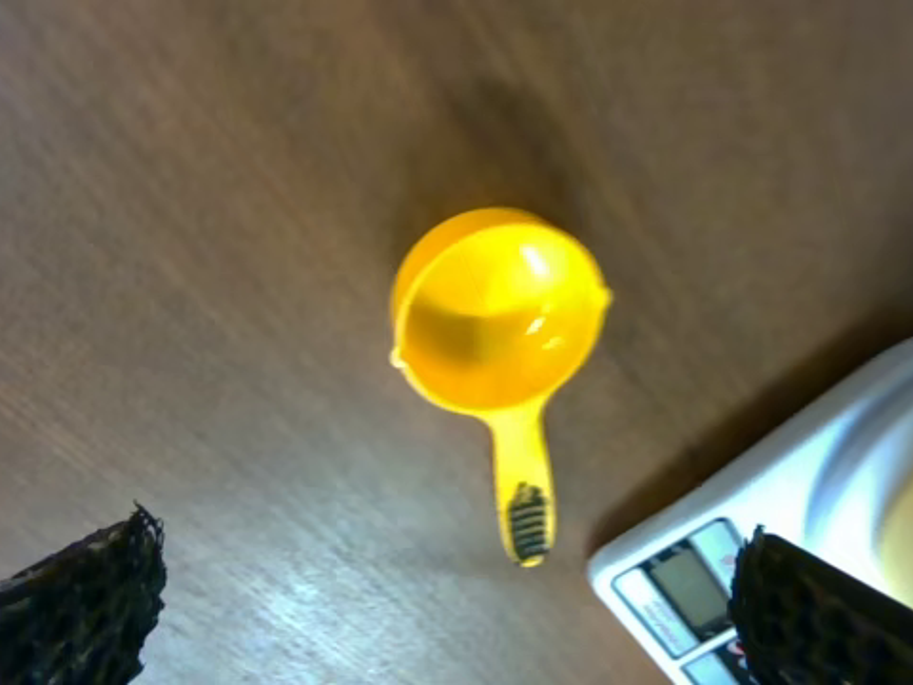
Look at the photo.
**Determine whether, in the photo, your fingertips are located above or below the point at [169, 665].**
above

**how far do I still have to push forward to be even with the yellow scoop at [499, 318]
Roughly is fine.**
around 13 cm

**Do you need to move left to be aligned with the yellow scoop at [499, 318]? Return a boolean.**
false

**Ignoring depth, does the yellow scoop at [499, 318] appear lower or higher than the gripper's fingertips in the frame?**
higher

